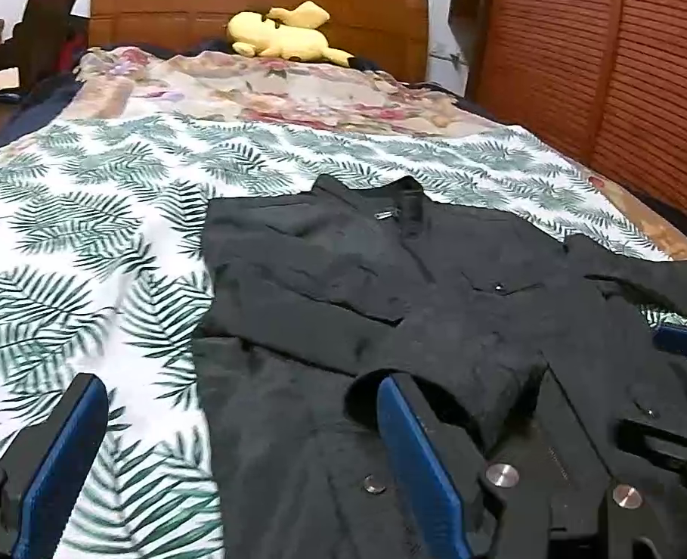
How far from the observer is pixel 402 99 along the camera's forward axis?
57.65 inches

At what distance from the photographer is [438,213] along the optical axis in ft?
2.104

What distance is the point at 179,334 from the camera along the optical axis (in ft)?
1.158

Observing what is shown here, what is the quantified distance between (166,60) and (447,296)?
4.291 ft

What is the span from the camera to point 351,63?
154.1 centimetres

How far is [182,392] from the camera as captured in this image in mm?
304

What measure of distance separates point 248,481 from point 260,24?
160.0 centimetres

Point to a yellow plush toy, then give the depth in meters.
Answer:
(283, 32), 1.483 meters

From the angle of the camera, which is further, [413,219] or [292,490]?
[413,219]

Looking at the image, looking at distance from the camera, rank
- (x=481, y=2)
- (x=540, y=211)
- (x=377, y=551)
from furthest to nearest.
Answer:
1. (x=481, y=2)
2. (x=540, y=211)
3. (x=377, y=551)

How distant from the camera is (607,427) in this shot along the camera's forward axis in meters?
0.321

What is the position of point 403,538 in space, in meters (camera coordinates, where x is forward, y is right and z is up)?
(0.216, 0.037, -0.133)

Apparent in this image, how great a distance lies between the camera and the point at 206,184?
580mm

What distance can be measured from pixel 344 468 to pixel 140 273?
25.8 centimetres

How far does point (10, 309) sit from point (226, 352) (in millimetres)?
197

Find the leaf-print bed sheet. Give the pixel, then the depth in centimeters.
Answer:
(101, 227), 46.1 centimeters

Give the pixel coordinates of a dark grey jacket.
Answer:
(404,302)

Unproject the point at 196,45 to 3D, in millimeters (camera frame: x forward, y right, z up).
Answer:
(1432, -482, 826)

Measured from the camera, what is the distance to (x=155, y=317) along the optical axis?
0.361 metres

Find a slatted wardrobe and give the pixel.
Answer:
[668,22]

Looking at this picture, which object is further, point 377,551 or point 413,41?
point 413,41
